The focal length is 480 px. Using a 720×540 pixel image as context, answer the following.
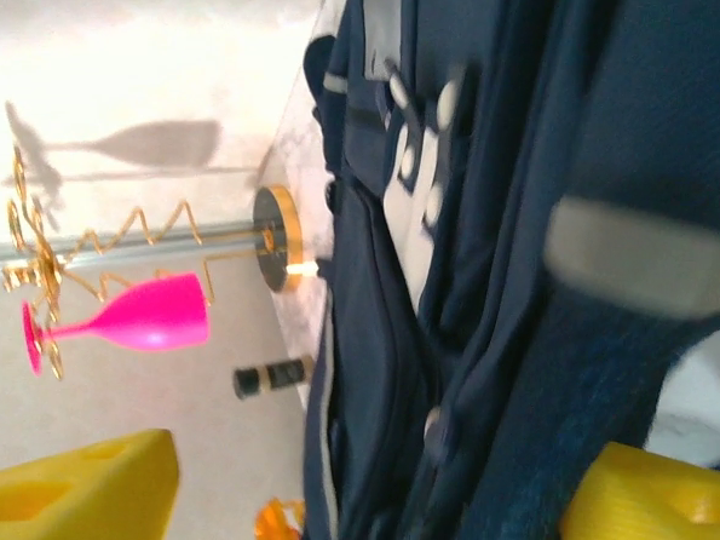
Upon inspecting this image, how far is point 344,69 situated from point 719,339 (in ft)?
0.967

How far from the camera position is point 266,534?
566mm

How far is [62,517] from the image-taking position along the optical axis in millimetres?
62

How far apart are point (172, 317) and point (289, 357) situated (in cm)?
26.0

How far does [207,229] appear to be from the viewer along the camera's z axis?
83.4cm

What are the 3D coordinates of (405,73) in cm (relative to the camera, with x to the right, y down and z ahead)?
(2.2, -9.2, 22.2)

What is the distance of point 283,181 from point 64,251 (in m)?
0.362

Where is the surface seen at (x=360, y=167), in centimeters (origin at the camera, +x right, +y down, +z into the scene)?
(0.0, -7.0, 32.7)

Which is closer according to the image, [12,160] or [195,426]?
[12,160]

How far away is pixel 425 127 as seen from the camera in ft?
0.658

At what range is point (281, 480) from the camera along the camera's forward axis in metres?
0.728

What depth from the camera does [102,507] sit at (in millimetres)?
69

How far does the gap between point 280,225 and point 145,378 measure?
1.052 feet

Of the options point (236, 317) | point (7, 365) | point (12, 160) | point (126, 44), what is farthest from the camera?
point (236, 317)

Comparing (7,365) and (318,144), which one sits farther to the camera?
(7,365)

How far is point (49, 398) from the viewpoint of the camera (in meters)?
0.656

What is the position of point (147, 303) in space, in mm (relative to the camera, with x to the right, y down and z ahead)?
(-228, 36, 508)

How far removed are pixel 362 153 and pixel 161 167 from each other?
41.5 cm

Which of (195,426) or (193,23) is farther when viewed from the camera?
(195,426)

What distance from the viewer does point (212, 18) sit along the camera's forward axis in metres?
0.450

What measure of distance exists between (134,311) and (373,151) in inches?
13.28

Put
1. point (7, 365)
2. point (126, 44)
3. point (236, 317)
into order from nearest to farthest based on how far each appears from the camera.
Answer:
point (126, 44)
point (7, 365)
point (236, 317)

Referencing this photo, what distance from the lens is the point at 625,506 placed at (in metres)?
0.067
